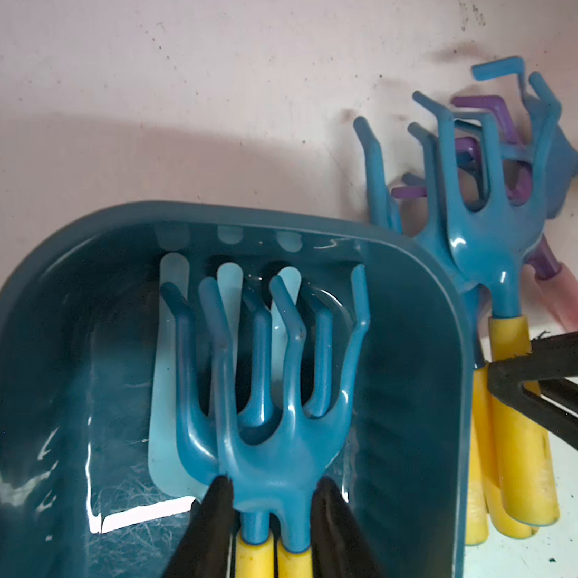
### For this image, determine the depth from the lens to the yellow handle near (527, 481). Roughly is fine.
17 centimeters

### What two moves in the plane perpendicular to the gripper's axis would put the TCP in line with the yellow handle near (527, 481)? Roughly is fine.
right: 13 centimeters; down: 7 centimeters

